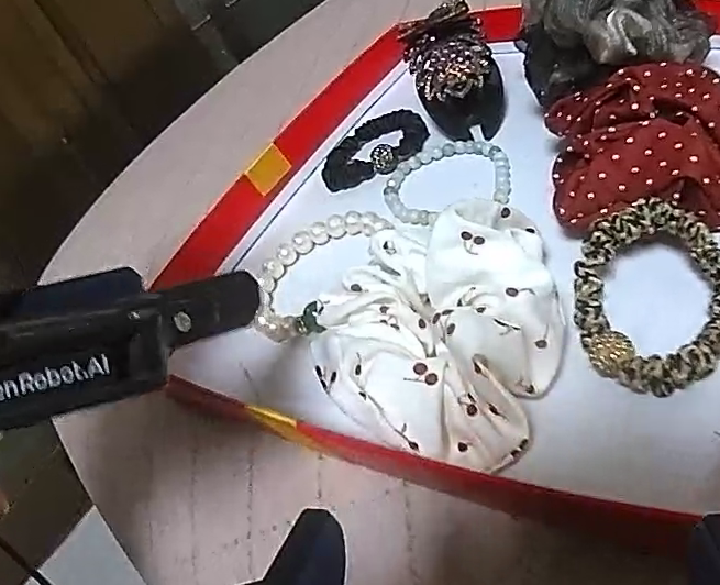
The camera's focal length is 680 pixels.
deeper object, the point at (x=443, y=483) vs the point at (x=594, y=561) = the point at (x=443, y=483)
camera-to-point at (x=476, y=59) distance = 30cm
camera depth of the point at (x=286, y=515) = 22cm
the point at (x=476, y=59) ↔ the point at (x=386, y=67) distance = 11cm
